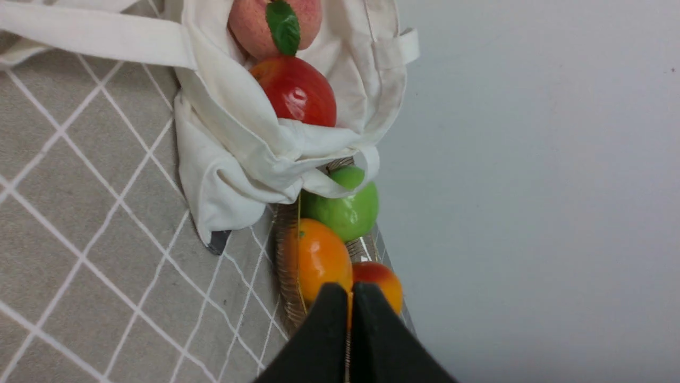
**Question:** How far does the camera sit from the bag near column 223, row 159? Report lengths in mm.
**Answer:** Estimated at 298 mm.

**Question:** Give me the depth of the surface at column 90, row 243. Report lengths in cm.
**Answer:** 23.8 cm, roughly.

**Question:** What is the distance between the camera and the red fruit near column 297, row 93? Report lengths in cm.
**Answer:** 34.5 cm or so.

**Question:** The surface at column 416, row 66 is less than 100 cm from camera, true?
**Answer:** Yes

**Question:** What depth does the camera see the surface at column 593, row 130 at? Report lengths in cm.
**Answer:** I'd estimate 59.2 cm.

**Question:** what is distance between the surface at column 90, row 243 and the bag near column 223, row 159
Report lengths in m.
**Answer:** Close to 0.091 m.

